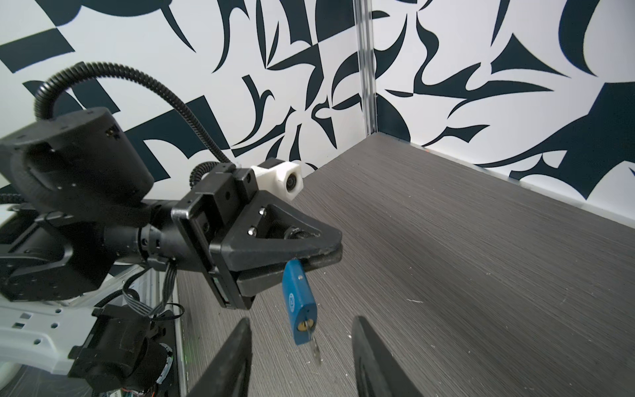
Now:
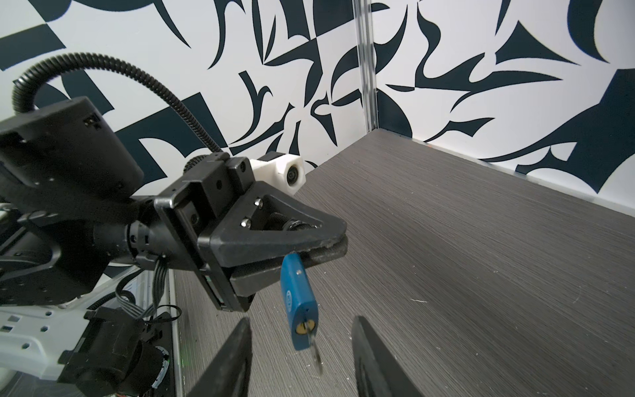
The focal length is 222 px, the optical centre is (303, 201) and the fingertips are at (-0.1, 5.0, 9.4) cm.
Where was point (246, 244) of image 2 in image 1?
[254, 251]
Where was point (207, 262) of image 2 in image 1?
[216, 265]
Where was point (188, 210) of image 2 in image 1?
[200, 219]
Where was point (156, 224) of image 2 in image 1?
[168, 229]
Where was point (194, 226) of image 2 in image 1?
[205, 233]
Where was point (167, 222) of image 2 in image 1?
[181, 230]
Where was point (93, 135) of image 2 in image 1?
[113, 145]
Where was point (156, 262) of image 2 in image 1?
[167, 265]
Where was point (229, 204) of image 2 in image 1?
[236, 213]
